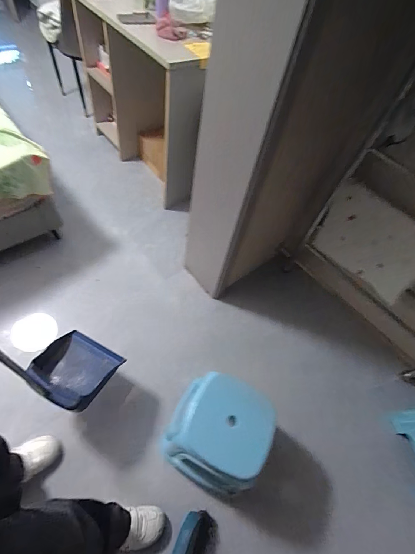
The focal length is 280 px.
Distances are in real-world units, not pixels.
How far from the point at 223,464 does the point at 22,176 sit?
121.7 cm

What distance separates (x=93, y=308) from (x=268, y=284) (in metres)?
0.86

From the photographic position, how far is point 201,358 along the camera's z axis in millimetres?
1166

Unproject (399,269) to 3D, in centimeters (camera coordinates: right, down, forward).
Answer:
(73.9, -3.1, 108.0)

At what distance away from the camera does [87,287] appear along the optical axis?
1349 millimetres

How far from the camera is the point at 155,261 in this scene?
4.839 feet

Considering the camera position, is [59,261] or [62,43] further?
[62,43]

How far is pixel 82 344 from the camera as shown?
1.00 meters

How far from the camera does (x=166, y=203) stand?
64.01 inches

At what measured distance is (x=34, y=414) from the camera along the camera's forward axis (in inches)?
42.36

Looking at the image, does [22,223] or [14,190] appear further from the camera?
[22,223]

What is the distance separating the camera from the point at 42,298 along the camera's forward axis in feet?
4.13

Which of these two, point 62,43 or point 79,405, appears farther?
point 62,43

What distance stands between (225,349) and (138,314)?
17.23 inches

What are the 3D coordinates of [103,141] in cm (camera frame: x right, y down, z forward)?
(-70.9, -92.6, 191.6)

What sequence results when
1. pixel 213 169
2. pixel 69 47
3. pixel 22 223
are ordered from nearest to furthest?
pixel 22 223
pixel 213 169
pixel 69 47

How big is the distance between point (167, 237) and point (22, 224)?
26.66 inches

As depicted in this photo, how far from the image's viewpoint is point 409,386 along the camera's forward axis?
1268 millimetres

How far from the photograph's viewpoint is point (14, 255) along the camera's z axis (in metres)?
1.27

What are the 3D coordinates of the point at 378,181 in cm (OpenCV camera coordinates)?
(58.1, -32.3, 95.5)

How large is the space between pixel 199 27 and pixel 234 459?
1645 mm

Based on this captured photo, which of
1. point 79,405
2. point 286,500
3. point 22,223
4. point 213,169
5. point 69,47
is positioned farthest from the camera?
point 69,47

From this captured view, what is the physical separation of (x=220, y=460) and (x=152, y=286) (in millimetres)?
838
